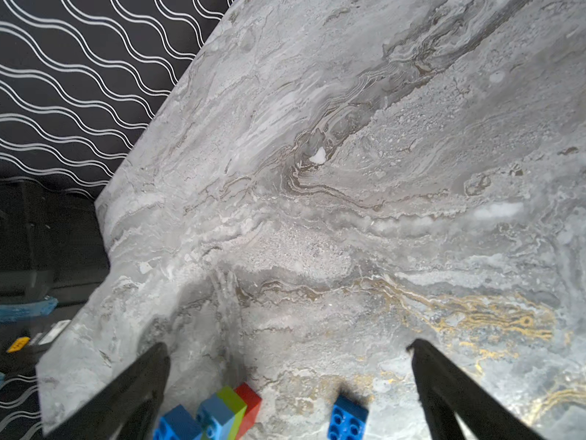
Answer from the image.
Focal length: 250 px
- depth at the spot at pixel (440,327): 22.8cm
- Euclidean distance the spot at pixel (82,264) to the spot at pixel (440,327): 57.4cm
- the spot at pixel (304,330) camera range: 28.9cm
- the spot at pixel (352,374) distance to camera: 25.8cm
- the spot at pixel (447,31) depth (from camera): 25.5cm
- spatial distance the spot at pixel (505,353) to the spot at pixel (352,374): 13.5cm
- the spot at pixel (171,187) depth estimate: 43.8cm
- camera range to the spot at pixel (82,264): 45.9cm
